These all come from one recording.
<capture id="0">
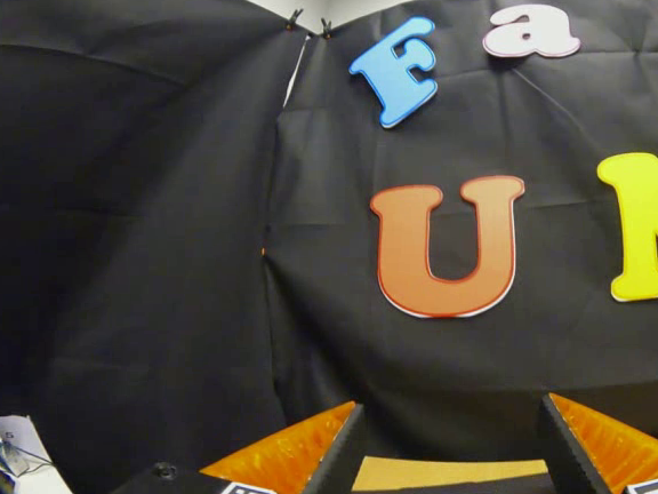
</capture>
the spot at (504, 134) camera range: 63.6 centimetres
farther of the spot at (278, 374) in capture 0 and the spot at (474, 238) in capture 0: The spot at (278, 374) in capture 0
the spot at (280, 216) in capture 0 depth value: 86.8 centimetres
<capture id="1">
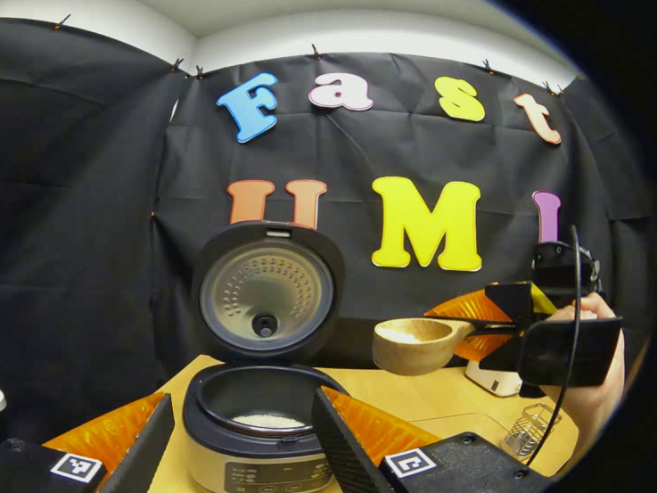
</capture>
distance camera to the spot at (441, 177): 80.8 centimetres
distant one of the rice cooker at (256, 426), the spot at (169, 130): The spot at (169, 130)
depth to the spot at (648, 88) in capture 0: 42.9 centimetres
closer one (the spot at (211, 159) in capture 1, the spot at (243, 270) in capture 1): The spot at (243, 270) in capture 1
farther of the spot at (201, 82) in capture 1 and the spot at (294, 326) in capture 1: The spot at (201, 82) in capture 1
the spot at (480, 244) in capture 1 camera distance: 76.7 centimetres
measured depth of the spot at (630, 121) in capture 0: 45.6 centimetres
